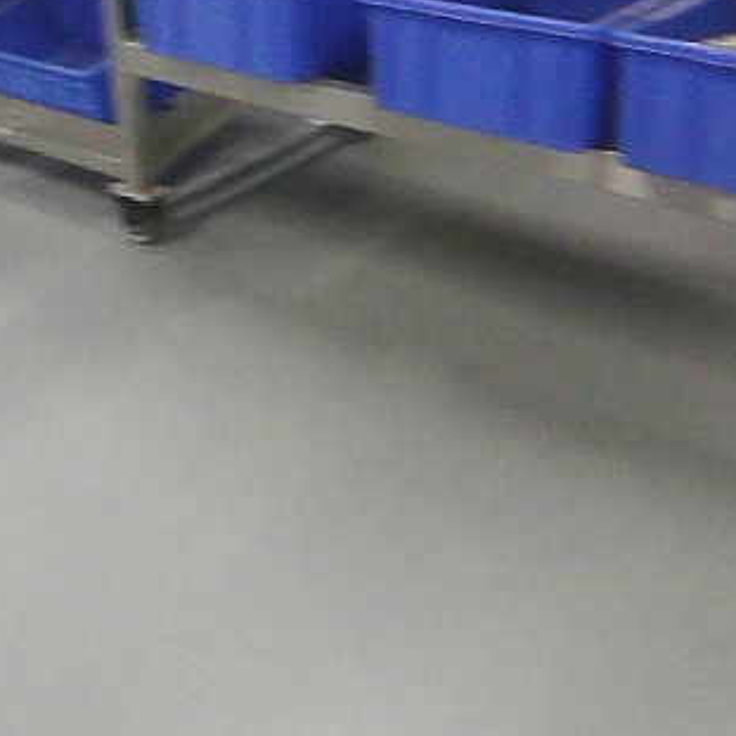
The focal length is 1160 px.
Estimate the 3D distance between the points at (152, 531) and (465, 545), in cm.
38.8
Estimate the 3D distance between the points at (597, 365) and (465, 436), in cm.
28.3
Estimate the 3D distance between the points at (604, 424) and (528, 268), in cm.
46.7
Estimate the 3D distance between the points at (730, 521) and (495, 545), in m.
0.296
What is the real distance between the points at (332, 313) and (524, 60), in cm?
65.8
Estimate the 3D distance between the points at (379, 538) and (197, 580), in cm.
22.9
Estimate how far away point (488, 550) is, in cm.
142.4
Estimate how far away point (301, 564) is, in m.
1.404
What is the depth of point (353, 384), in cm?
174.2
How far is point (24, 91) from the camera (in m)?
2.300
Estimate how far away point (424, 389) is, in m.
1.733
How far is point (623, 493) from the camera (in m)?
1.496
